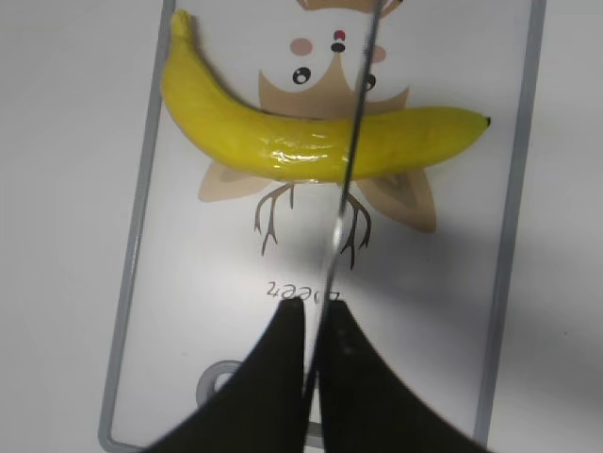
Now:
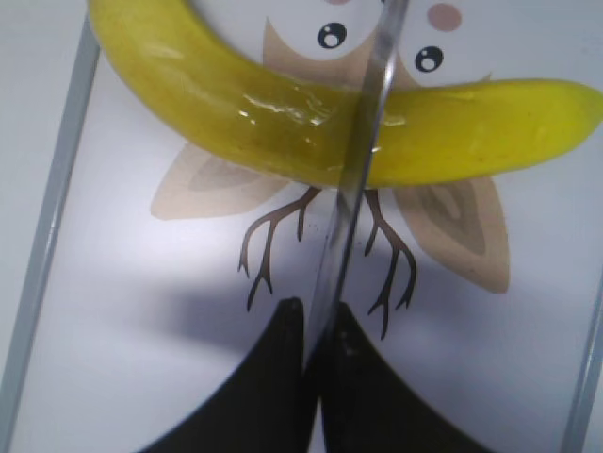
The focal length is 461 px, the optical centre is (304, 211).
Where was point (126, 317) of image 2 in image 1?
[189, 264]
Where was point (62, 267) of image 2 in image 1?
[149, 236]
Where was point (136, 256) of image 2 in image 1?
[191, 226]
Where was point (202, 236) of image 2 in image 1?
[230, 210]
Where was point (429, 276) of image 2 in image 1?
[379, 225]
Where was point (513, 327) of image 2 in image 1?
[442, 256]
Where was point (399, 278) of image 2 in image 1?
[359, 228]
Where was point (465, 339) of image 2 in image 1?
[409, 266]
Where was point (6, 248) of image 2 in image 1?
[116, 227]
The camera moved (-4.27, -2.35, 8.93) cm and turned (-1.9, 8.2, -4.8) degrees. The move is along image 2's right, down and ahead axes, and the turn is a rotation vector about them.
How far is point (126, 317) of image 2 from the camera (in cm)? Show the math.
Same point in image 1: (189, 264)
Lens distortion: small
With the camera's turn undone = (189, 264) rotated by (1.9, -8.2, 4.8) degrees = (113, 238)
Parallax in y = 238 - 317 = -79 px
Pixels from centre = 238 - 211 = 27 px
Depth = (focal length * move down - pixels from centre * move ahead) / parallax = (461 * (-2.35) - 27 * 8.93) / (-79) = (-1083.35 - 241.11) / (-79) = -1324.46 / (-79) = 16.8 cm
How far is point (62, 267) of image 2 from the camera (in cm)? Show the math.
Same point in image 1: (149, 236)
Lens distortion: small
With the camera's turn undone = (149, 236) rotated by (1.9, -8.2, 4.8) degrees = (70, 205)
Parallax in y = 205 - 267 = -62 px
Pixels from centre = 205 - 211 = -6 px
Depth = (focal length * move down - pixels from centre * move ahead) / parallax = (461 * (-2.35) - (-6) * 8.93) / (-62) = (-1083.35 - (-53.58)) / (-62) = -1029.77 / (-62) = 16.6 cm
